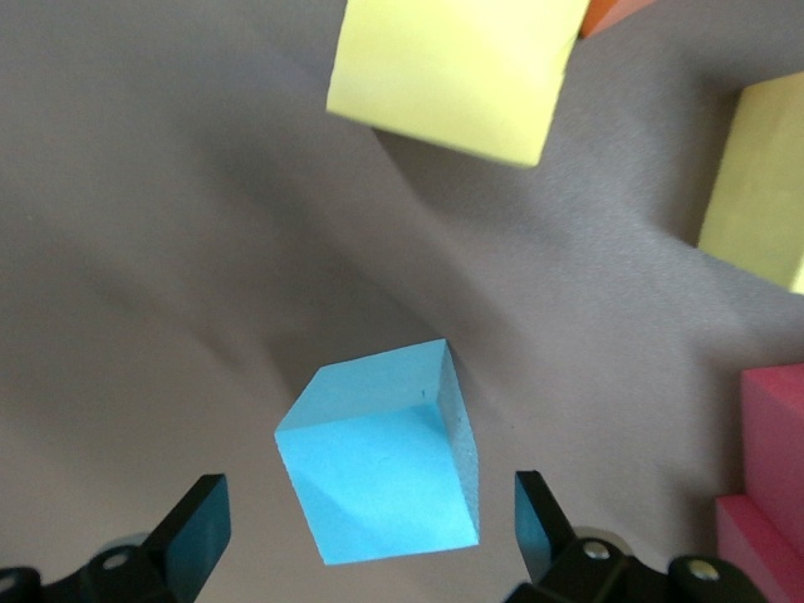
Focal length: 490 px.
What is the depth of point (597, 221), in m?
0.190
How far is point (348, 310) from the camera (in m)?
0.215
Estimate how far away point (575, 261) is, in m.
0.196
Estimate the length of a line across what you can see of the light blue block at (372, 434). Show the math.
Real span ≈ 7.8 cm
Edge pixels: (355, 360), (402, 555)
Apparent span = √((402 − 355)² + (555 − 360)²) = 201 px
